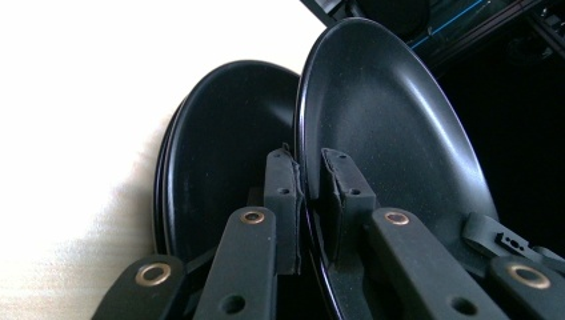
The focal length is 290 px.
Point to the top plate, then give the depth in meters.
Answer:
(387,126), 0.197 meters

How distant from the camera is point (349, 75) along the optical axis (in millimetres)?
182

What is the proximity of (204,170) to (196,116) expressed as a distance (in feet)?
0.087

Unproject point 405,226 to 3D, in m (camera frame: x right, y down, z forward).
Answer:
(0.029, 0.015, 0.066)

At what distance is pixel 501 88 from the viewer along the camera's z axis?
1.361m

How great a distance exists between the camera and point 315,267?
8.3cm

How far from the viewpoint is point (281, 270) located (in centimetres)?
7.9

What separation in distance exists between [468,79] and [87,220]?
1.772 metres

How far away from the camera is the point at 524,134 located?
1262 mm

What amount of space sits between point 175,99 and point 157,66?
23 mm

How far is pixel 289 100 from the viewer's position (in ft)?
0.691

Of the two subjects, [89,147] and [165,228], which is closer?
[165,228]

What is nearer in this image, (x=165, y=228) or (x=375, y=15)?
(x=165, y=228)

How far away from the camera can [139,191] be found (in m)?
0.131

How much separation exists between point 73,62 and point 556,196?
5.252 ft

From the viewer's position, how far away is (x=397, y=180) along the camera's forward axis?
190 mm

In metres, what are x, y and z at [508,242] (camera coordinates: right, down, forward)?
(0.156, 0.057, 0.196)
